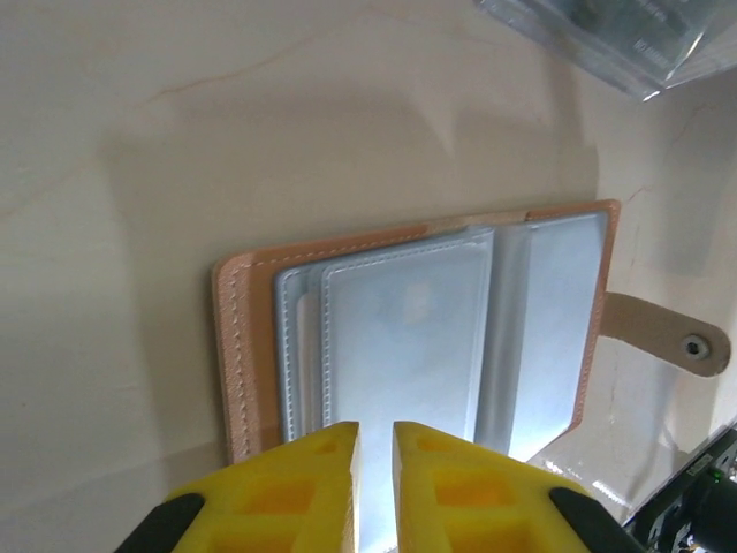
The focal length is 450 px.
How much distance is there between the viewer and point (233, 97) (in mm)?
88

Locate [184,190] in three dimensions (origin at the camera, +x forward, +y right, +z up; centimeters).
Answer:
(8.7, -3.6, 1.6)

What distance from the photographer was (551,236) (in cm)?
14.9

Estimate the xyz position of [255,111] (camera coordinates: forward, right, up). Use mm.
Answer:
(91, -23, 33)

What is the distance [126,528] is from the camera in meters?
0.10

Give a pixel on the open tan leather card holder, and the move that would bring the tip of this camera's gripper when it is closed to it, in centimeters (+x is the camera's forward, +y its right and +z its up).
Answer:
[403, 334], offset (2.6, 0.8, 1.9)

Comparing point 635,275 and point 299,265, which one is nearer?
point 299,265

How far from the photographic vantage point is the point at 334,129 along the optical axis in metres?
0.10

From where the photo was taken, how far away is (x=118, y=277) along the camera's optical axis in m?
0.08

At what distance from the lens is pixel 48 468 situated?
85 millimetres

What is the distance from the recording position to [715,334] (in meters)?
0.16

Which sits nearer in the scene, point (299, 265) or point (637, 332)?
point (299, 265)

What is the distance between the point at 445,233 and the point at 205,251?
6.6 centimetres

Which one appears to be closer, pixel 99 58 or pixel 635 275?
pixel 99 58

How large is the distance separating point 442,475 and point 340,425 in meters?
0.03

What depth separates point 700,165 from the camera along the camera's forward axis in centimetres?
23.0

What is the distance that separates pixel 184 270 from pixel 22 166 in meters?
0.03

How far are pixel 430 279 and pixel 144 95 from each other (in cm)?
7.6
